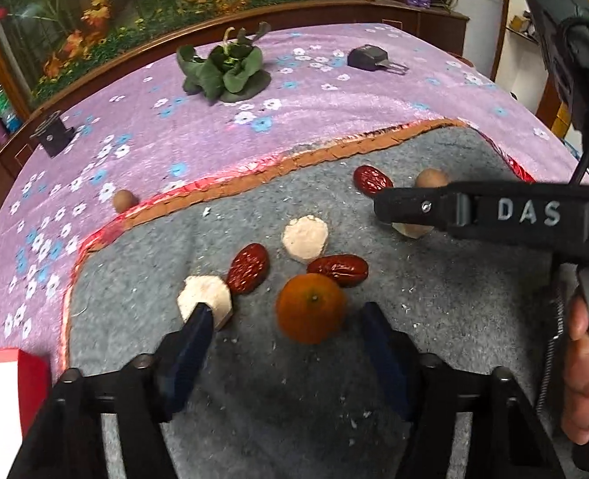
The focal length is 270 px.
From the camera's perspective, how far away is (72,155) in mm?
298

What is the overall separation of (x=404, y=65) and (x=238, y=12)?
1.031 m

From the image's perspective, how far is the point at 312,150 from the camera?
20.5 centimetres

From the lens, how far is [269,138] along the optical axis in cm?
23.1

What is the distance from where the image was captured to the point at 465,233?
0.075m

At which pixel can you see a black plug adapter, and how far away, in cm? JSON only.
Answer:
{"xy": [370, 58], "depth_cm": 29.8}

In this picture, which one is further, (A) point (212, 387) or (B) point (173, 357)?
(A) point (212, 387)

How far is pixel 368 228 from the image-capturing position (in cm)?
16.6

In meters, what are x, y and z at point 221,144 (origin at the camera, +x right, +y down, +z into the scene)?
(-0.068, -0.090, 0.239)

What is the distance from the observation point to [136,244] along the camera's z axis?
172mm

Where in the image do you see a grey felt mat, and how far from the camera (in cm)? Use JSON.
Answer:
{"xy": [282, 423], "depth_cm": 10.9}

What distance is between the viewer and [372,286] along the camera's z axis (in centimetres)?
14.6

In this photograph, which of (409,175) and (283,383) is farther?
(409,175)

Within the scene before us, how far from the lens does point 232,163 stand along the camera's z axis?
8.52 inches

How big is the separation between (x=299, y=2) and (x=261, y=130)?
117.9cm

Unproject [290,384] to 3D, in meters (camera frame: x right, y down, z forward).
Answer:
(-0.001, 0.071, 0.120)

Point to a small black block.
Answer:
(53, 134)

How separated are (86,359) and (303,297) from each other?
151 millimetres

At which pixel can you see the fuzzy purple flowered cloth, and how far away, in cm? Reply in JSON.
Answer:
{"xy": [211, 132], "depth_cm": 25.4}

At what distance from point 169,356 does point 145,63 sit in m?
1.273

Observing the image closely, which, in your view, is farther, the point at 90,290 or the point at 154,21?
the point at 154,21
